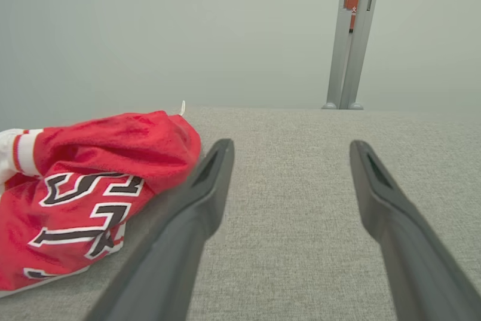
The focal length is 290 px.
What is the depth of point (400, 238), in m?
0.07
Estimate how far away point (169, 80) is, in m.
0.69
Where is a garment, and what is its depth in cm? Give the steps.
Location: (58, 183)
Opposite edges: (19, 129), (63, 275)
Span in pixels = sqrt((63 - 19)**2 + (275 - 129)**2) = 152 px
Real span ~ 9.9 cm
Distance = focal length * real span / span in pixels = 290 * 9.9 / 152 = 18.9 cm
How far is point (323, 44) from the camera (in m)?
0.67
